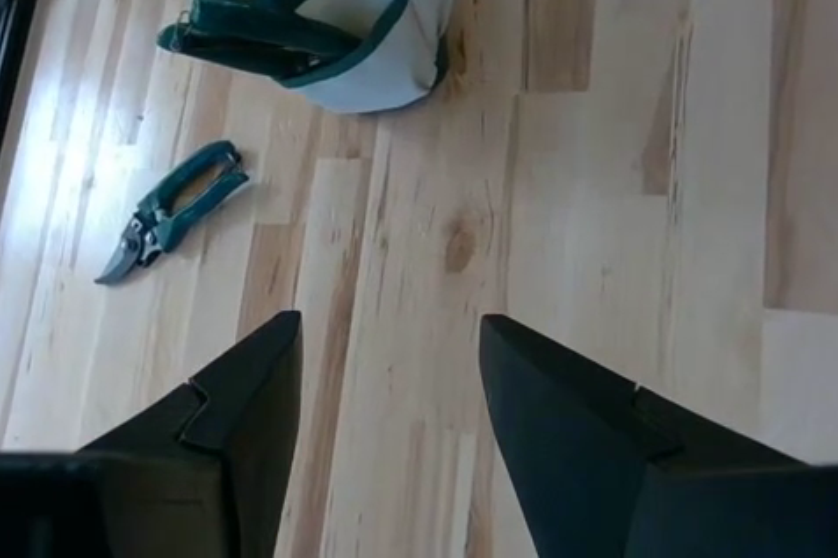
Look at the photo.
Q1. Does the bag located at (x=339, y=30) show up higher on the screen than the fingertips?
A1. Yes

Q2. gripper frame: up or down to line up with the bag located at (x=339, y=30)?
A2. Up

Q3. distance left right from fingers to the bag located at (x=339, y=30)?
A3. Left 1.0 cm

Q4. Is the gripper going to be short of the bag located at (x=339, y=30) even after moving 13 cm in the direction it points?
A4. Yes

